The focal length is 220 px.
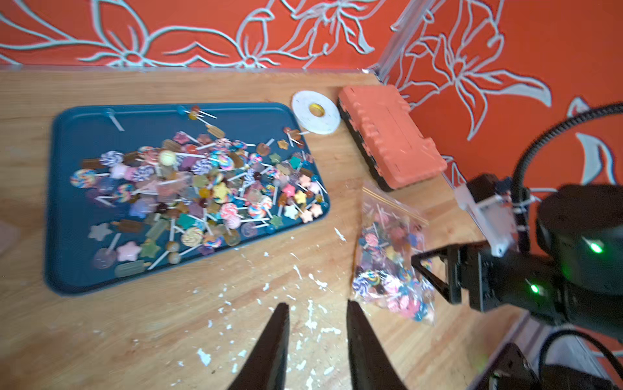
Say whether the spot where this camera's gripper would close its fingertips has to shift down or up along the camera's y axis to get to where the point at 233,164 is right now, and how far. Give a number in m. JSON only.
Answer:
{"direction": "up", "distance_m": 0.087}

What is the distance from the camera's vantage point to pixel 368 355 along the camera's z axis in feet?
0.217

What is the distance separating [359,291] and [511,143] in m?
0.512

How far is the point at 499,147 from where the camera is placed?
55.1cm

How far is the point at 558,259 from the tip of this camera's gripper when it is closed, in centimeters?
24.3

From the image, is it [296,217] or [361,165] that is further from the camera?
[361,165]

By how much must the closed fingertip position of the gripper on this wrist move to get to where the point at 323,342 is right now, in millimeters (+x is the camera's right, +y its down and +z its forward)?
(11, 158, 222)

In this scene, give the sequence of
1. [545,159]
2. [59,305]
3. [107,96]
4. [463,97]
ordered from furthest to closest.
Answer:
[463,97], [545,159], [107,96], [59,305]

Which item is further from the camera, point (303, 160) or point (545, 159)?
point (545, 159)

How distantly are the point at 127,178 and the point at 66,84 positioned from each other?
21.2cm

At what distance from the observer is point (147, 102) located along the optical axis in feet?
1.286

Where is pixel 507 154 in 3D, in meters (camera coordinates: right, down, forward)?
(0.478, -0.079, 0.542)

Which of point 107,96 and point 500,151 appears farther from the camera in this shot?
point 500,151

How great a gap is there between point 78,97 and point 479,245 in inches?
24.88

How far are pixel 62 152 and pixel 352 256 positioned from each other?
0.462 meters

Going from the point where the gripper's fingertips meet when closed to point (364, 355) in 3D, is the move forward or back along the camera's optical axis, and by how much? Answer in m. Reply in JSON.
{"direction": "back", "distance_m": 0.029}

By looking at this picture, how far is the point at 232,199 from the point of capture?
33.5cm

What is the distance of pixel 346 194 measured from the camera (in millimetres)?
456

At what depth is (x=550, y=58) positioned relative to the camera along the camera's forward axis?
1.457ft

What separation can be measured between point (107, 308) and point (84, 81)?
0.354 metres

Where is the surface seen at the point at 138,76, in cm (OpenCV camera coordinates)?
(-33.5, -19.8, 41.0)

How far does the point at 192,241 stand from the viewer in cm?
30.5

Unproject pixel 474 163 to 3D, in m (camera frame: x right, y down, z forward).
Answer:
(0.442, -0.064, 0.607)

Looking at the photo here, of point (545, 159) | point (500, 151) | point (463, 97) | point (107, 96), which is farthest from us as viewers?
point (463, 97)

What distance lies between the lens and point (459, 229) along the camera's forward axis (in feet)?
1.716

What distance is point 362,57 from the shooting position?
0.703 meters

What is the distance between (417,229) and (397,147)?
0.173 metres
